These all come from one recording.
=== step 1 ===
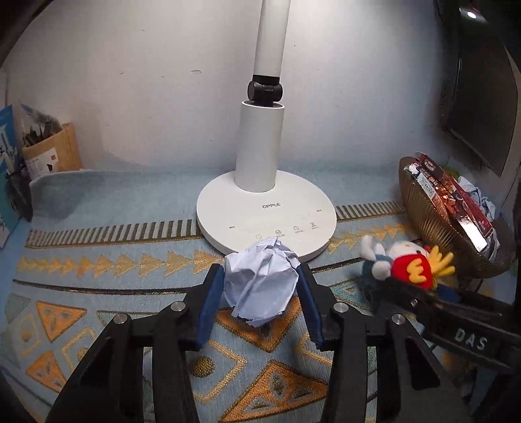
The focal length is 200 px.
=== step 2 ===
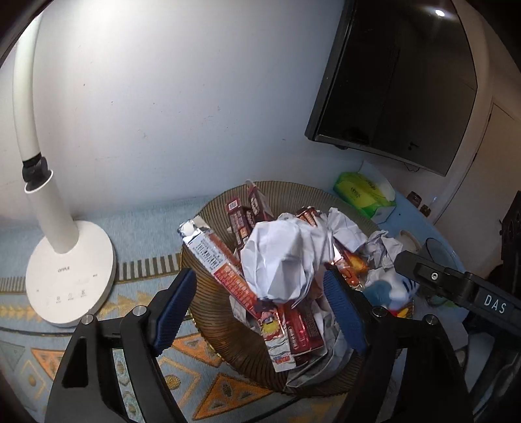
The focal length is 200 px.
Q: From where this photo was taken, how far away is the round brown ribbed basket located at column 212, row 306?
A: 16.1 centimetres
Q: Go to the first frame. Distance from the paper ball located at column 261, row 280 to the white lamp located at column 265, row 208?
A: 11.4 centimetres
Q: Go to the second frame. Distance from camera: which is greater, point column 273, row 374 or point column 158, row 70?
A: point column 158, row 70
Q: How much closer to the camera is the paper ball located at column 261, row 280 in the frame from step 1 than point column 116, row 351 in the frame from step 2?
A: 2.2 centimetres
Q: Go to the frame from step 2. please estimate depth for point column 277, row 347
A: 11.8 centimetres
